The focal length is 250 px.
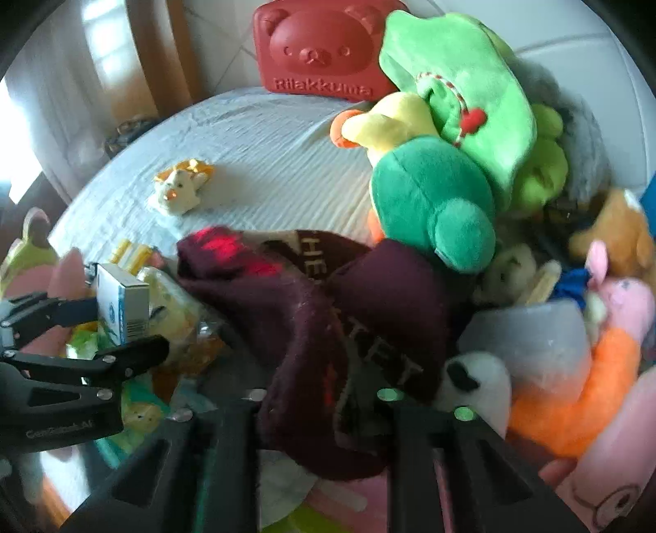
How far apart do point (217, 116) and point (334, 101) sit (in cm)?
23.4

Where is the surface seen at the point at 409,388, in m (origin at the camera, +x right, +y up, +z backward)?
(0.040, -0.050, -0.104)

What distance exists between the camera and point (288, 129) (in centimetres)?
34.8

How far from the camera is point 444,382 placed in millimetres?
105

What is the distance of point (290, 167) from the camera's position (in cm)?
29.1

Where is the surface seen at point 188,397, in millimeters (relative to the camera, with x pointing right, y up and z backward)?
(-85, -74, -132)

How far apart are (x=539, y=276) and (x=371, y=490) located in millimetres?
169

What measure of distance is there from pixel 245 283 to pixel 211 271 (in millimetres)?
32

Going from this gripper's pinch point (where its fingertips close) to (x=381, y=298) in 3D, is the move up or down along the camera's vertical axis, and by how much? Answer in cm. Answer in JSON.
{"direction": "up", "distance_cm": 2.8}

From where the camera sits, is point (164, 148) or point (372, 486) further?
point (164, 148)

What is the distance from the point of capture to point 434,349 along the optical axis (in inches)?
4.11

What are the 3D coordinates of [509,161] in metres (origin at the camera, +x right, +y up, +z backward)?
(0.128, 0.081, -0.124)

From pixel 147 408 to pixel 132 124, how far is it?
902mm

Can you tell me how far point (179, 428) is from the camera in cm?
6.2

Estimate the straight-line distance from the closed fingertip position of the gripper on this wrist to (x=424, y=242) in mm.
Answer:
82

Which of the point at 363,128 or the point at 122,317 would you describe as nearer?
the point at 122,317

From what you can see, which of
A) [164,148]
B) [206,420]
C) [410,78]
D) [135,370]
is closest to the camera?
[206,420]

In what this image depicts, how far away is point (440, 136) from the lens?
17.8 cm

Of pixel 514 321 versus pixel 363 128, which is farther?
pixel 363 128

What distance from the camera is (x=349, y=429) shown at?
8.3 centimetres

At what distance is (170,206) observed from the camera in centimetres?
23.7

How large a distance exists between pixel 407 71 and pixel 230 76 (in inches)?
23.80

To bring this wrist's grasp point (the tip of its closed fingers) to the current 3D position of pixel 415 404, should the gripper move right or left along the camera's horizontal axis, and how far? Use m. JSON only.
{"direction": "right", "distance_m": 0.033}

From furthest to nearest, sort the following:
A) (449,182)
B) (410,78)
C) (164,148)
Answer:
(164,148), (410,78), (449,182)

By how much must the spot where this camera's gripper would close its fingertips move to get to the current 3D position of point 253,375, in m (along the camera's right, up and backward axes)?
(-0.050, -0.032, -0.038)

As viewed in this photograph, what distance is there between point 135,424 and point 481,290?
0.769 feet

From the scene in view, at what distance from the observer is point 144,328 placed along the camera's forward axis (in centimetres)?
11.7
